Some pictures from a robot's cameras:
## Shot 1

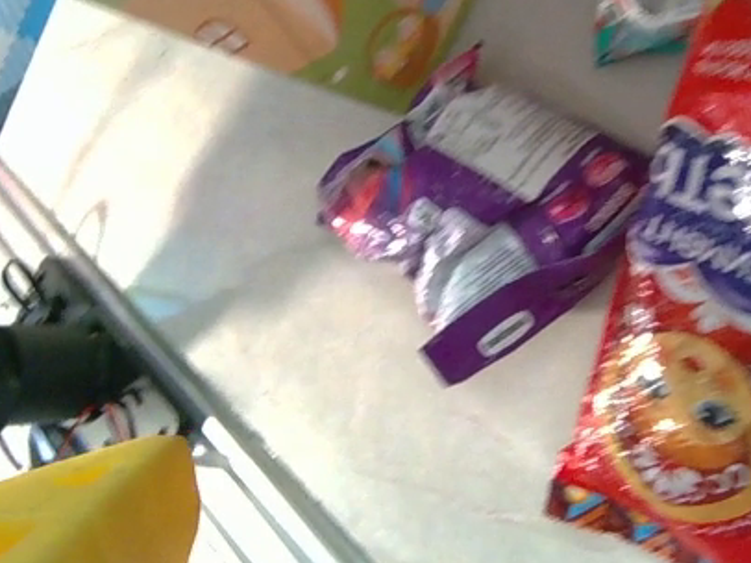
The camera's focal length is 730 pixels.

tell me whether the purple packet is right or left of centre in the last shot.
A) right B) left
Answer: A)
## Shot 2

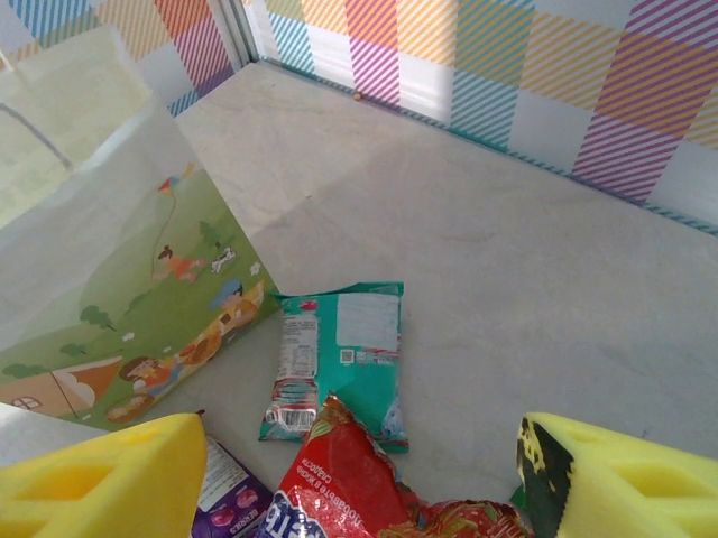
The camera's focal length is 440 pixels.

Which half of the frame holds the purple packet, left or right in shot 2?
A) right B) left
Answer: B)
